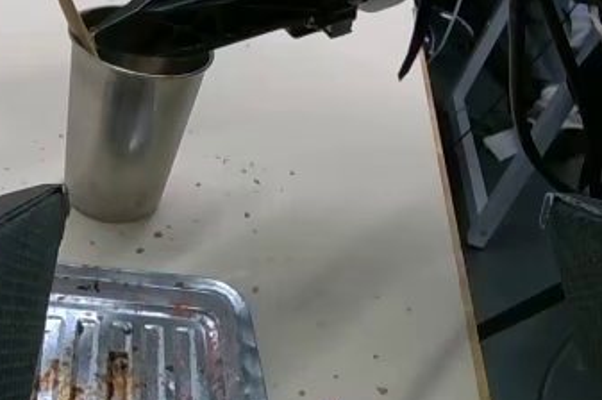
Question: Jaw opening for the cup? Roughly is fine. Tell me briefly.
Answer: roughly 48 mm

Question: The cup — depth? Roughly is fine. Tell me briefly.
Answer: Maybe 272 mm.

